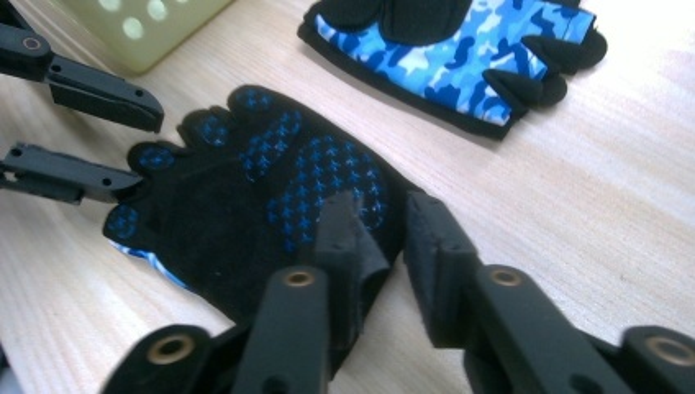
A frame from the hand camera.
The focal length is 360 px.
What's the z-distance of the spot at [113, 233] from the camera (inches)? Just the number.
4.7
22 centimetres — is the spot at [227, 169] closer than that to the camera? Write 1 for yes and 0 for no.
1
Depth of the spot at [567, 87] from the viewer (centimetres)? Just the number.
14.3
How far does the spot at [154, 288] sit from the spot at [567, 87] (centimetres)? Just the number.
18.2
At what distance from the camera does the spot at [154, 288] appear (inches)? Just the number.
5.4
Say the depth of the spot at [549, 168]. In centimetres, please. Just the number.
13.0
